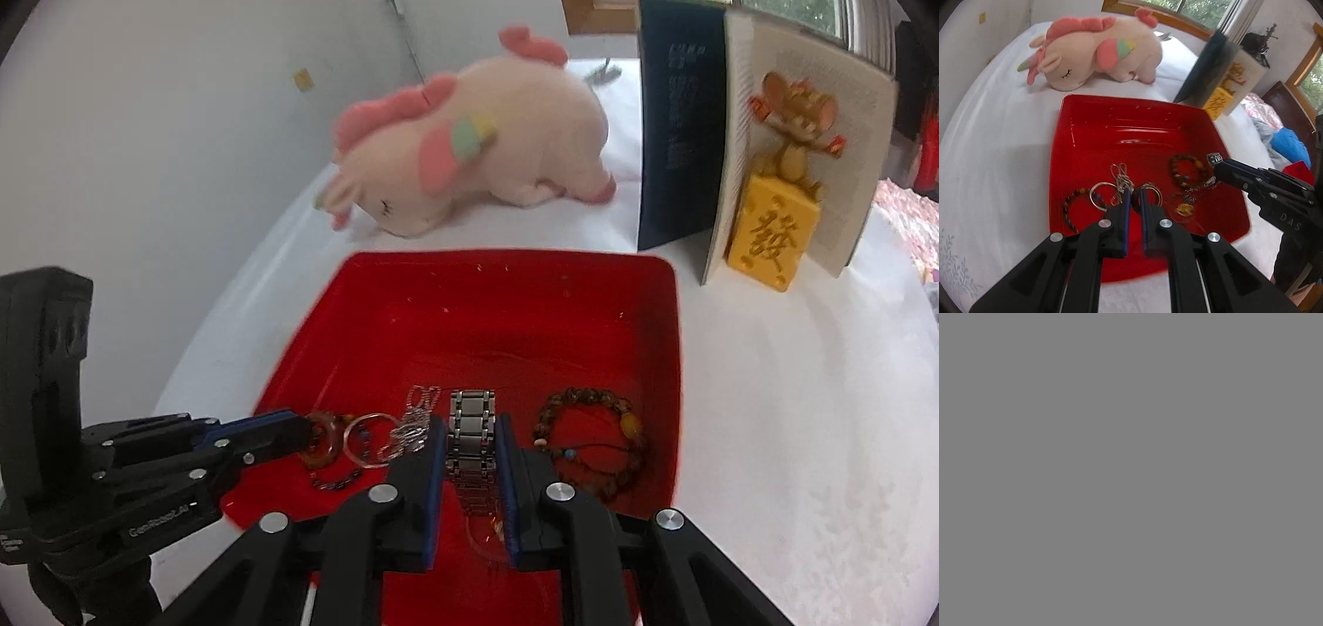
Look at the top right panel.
**What's the range from the camera to the red tray seen at 1088,132 (millimetres)?**
256 millimetres

**Taking depth into account, what's the distance between the red tray seen at 1088,132 and the surface at 1034,140 (millimetres)?**
96 millimetres

**For this image, is the camera closer to the surface at 1049,163 or not, when compared with the surface at 1106,138? (Y/N)**
Y

**Depth check: which is nearer the camera, the pink unicorn toy seen at 1096,53 or the surface at 1253,171?**
the surface at 1253,171

**Of the two, the surface at 1106,239 and the surface at 1154,107, which one is farther back?**
the surface at 1154,107

**depth from camera for the surface at 1034,140
Report lengths in millimetres.**
219 millimetres

